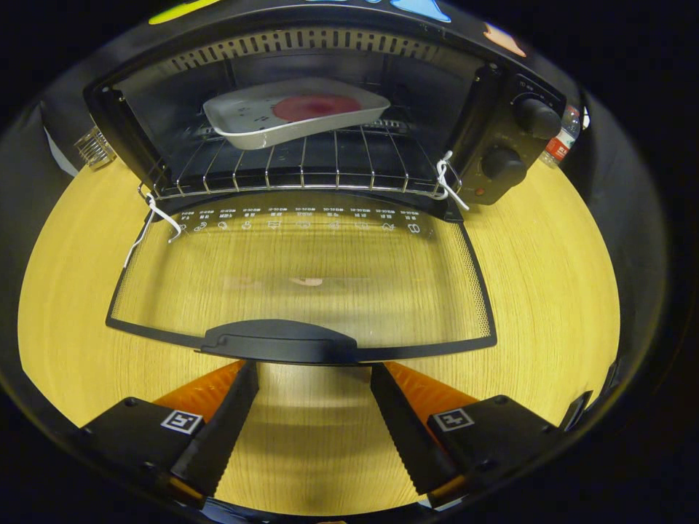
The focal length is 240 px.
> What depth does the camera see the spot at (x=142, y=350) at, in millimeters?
131 millimeters
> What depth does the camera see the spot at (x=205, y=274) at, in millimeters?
166 millimeters
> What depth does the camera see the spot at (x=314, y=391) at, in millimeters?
138 millimeters
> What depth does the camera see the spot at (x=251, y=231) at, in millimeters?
187 millimeters
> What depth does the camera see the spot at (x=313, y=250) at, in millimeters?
184 millimeters
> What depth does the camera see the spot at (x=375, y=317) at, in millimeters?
163 millimeters
